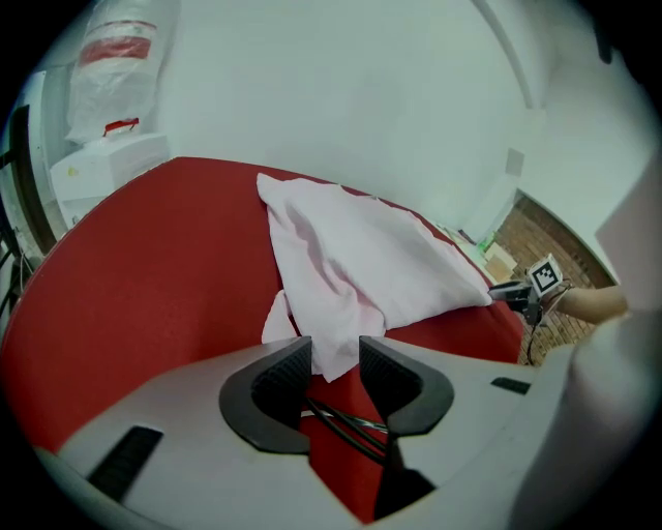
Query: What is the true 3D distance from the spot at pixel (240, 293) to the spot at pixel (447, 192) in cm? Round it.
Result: 115
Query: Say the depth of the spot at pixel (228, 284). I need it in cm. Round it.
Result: 13
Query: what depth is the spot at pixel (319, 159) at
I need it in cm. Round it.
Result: 53
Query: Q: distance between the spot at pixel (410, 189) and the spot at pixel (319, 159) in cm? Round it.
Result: 50
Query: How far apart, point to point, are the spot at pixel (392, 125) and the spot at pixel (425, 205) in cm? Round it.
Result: 51
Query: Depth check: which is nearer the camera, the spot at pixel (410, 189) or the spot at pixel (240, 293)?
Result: spot at pixel (240, 293)
